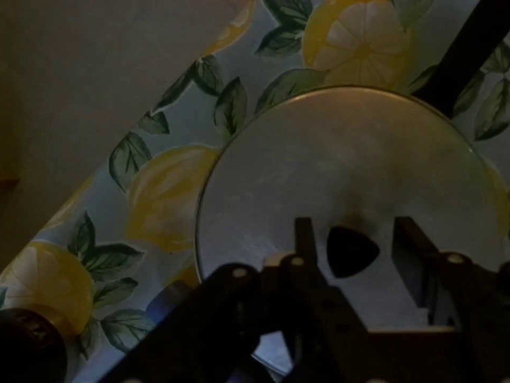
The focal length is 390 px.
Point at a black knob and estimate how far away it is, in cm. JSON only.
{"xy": [349, 251], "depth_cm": 17.6}
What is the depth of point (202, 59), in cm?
27.6
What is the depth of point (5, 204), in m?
1.150
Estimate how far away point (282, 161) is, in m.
0.179
